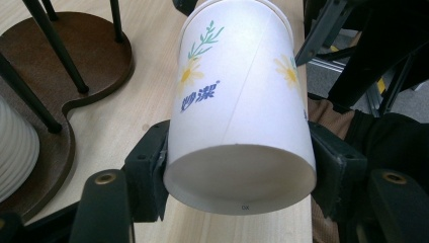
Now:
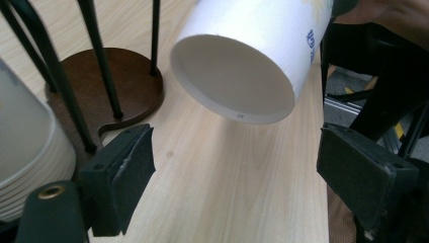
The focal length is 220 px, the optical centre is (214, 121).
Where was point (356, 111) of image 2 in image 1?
[340, 69]
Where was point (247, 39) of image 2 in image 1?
moved
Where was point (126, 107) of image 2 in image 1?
[92, 80]
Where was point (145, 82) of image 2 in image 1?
[110, 50]
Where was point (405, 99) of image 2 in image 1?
[388, 53]
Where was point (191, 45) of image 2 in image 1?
moved
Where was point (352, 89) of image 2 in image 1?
[337, 47]
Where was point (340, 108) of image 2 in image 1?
[325, 67]
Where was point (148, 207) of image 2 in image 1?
hidden
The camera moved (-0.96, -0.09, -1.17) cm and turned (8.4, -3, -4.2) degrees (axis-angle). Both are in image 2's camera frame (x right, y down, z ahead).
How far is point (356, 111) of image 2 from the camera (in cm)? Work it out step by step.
Match in image 1: (340, 69)
Lens distortion: small
Corrected for the turn = (340, 69) rotated by (-8.4, 3, 4.2) degrees = (355, 111)
Disparity in x = 355 − 356 = -1 px, too small to triangulate
Estimated depth ≈ 130.2 cm
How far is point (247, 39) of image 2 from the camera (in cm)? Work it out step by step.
Match in image 1: it moved, so can't triangulate
Estimated depth ≈ 6.7 cm
